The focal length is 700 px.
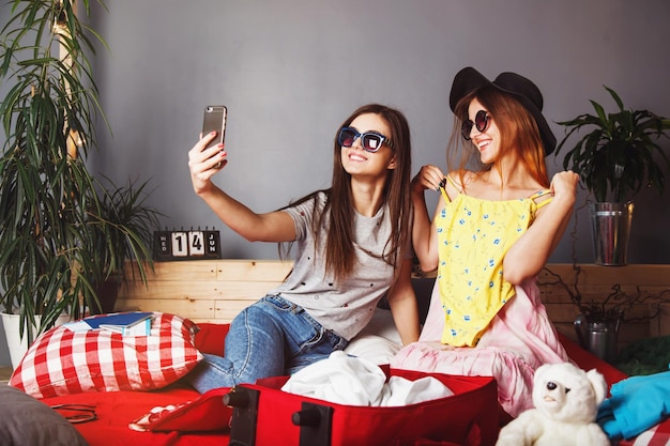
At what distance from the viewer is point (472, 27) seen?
3438 millimetres

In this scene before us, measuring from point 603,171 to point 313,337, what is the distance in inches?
59.2

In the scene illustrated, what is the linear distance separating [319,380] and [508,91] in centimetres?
113

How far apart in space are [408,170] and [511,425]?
3.38 ft

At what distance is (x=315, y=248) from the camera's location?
87.4 inches

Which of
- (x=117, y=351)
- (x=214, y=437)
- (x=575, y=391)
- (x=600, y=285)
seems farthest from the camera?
(x=600, y=285)

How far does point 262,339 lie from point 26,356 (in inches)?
28.0

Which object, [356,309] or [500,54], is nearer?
[356,309]

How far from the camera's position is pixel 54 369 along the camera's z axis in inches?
79.5

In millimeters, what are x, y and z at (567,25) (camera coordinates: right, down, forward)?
(1136, -966, 3428)

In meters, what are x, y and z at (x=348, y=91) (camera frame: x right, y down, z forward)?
(0.07, -0.65, 3.46)

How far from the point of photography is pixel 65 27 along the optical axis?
311 centimetres

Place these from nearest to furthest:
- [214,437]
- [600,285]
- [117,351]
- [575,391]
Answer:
[575,391] → [214,437] → [117,351] → [600,285]

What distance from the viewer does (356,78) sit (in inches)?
136

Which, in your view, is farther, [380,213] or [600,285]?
[600,285]

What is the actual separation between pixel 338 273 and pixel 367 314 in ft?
0.66

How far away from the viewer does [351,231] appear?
2199 millimetres

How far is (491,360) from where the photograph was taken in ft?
5.71

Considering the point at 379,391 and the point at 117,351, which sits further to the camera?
the point at 117,351

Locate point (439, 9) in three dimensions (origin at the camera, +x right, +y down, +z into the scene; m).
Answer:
(0.51, -1.05, 3.45)

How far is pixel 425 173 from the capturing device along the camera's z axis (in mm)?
2279

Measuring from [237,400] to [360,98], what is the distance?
232cm

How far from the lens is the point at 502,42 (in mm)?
3432
